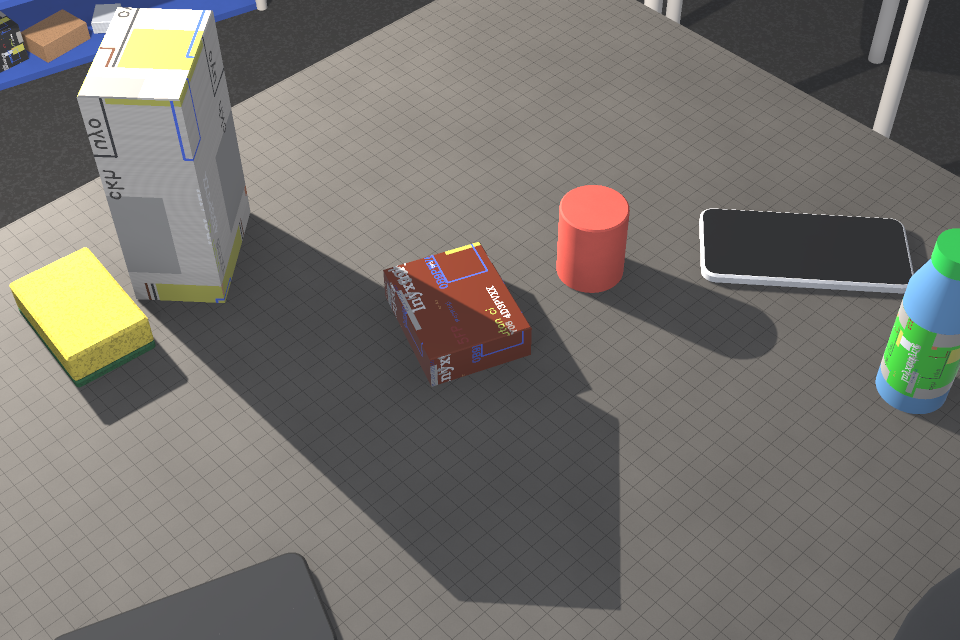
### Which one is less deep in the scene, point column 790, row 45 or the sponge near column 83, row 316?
The sponge near column 83, row 316.

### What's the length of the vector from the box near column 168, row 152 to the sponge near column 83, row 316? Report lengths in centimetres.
13.0 cm.

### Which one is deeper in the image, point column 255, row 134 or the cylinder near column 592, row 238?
Point column 255, row 134.

